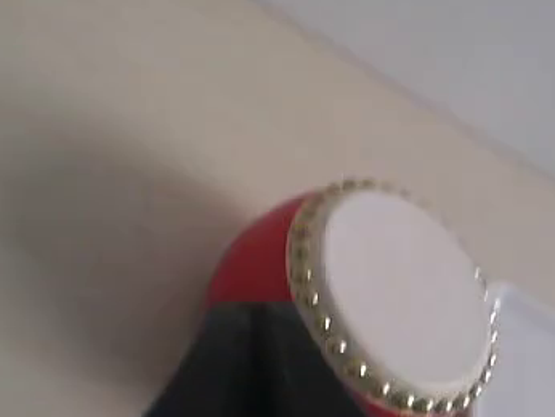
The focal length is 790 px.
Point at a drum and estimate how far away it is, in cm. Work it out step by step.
Location: (387, 291)
Opposite edges: (265, 215), (487, 381)
Size in the image = sqrt((487 - 265)**2 + (381 - 215)**2) = 277 px
Actual size ~ 12.7 cm
Distance from the camera = focal length * actual size / size in the image = 790 * 12.7 / 277 = 36.2 cm
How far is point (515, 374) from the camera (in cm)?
53.1
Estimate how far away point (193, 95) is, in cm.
51.1
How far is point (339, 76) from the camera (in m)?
0.60
